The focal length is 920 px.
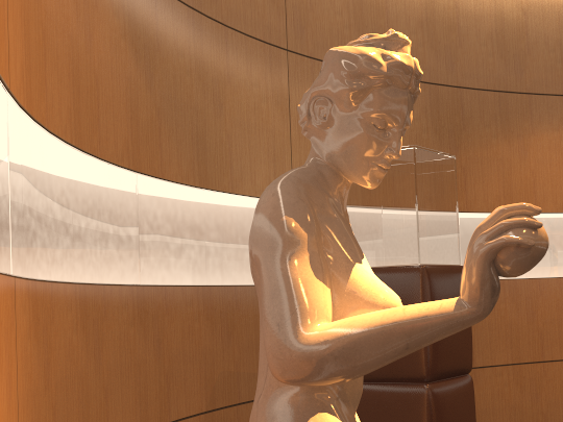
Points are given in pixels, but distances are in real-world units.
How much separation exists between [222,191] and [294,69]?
908 millimetres

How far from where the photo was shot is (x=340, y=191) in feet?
5.34

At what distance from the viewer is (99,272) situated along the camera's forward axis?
118 inches

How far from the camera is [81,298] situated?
9.15 feet

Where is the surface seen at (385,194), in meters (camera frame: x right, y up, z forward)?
(0.44, 0.07, 3.91)

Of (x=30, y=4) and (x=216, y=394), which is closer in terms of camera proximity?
(x=30, y=4)

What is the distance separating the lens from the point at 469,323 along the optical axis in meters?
1.34

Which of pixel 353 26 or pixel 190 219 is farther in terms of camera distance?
pixel 353 26

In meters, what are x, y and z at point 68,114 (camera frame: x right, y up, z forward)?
(-0.61, 0.28, 2.77)

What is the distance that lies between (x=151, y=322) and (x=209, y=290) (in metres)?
0.51

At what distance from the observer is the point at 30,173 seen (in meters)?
2.35

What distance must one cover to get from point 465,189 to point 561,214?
0.73 metres

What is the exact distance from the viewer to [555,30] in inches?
227

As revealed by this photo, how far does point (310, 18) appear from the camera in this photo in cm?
476

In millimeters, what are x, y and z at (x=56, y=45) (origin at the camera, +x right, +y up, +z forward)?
(-623, 461, 2685)

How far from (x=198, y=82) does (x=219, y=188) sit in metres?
0.45

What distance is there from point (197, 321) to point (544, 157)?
112 inches

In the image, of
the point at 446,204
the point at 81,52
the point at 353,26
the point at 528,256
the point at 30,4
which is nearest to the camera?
the point at 528,256

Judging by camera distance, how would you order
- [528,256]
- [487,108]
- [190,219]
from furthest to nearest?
[487,108]
[190,219]
[528,256]

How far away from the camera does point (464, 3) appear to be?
18.2 ft

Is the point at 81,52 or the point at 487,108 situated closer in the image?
the point at 81,52

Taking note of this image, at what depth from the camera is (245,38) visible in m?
4.31

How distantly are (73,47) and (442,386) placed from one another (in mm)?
2014
